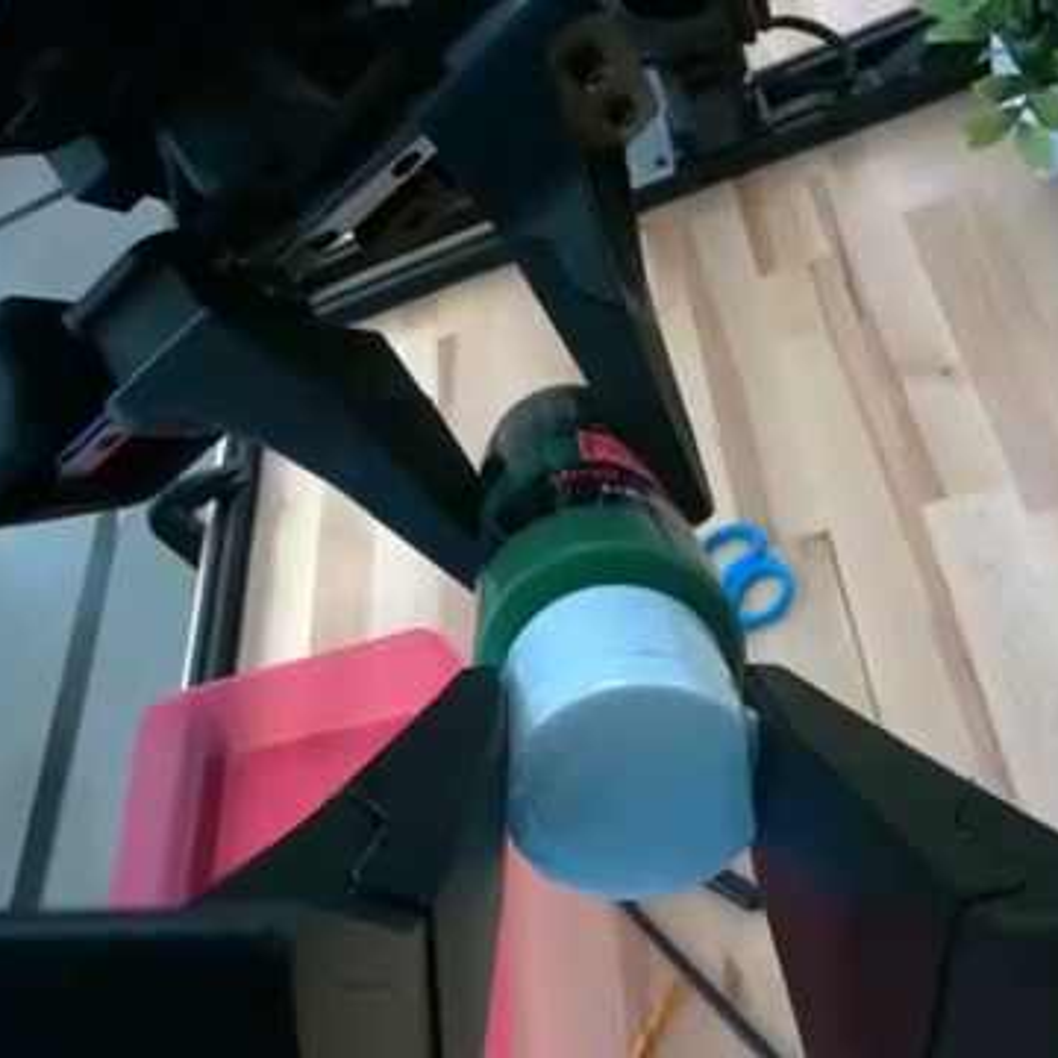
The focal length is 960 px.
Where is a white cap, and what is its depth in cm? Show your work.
Location: (627, 715)
Opposite edges: (626, 585), (633, 897)
Apparent size = √((633 - 626)² + (897 - 585)²) = 312 px
True size ≈ 3.2 cm
Depth = focal length × true size / apparent size = 960 × 3.2 / 312 = 9.8 cm
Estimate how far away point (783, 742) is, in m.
0.087
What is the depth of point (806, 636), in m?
0.454
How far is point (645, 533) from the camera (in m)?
0.114
